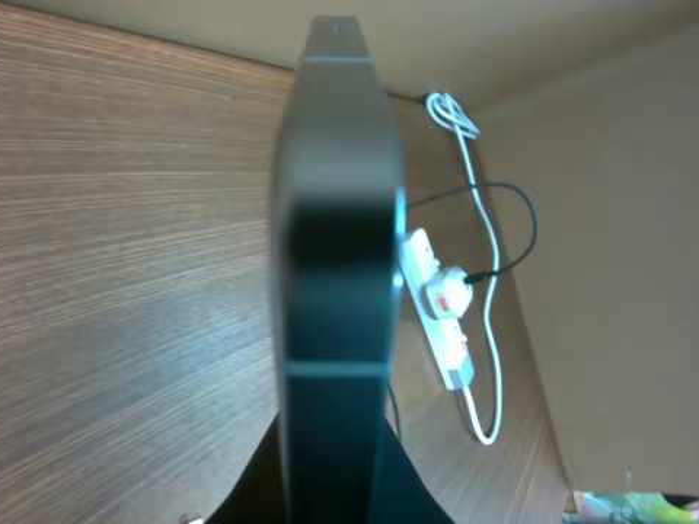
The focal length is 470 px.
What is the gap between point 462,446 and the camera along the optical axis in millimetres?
600

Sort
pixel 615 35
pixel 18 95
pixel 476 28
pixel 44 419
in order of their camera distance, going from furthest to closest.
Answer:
pixel 615 35, pixel 476 28, pixel 18 95, pixel 44 419

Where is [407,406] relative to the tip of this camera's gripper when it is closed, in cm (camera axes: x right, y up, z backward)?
(6.6, -12.2, -41.5)

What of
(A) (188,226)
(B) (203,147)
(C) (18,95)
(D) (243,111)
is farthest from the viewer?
(D) (243,111)

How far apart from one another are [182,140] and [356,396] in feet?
1.07

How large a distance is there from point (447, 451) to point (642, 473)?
0.55 meters

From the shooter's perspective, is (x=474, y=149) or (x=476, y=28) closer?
(x=476, y=28)

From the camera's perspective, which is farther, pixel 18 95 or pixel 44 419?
pixel 18 95

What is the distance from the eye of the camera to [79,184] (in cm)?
26.7

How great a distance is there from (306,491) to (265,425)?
0.990 feet

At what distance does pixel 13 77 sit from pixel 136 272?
125 mm

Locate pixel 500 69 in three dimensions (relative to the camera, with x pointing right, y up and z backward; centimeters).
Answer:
(22.3, 28.7, -70.9)

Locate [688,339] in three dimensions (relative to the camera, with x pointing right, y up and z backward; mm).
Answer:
(565, -130, -805)

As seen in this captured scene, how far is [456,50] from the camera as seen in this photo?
1.893 feet

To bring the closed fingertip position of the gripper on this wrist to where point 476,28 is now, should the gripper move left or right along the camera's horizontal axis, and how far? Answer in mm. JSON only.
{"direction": "right", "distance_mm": 145}

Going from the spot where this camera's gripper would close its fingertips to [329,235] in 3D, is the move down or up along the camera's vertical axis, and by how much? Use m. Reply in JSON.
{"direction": "up", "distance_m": 0.037}

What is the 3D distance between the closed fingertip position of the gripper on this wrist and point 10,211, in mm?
227

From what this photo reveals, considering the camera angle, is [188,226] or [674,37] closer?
[188,226]

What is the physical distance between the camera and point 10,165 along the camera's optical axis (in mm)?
238

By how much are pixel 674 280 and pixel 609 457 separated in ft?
1.18

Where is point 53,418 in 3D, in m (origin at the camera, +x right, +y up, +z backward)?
(-0.149, -0.079, -0.230)

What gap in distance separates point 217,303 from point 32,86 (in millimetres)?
171

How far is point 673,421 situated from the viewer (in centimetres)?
83.6

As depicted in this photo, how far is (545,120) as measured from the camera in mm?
861

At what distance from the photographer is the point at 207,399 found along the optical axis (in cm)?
30.7

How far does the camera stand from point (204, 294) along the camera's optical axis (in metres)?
0.32

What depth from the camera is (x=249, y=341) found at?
348 mm
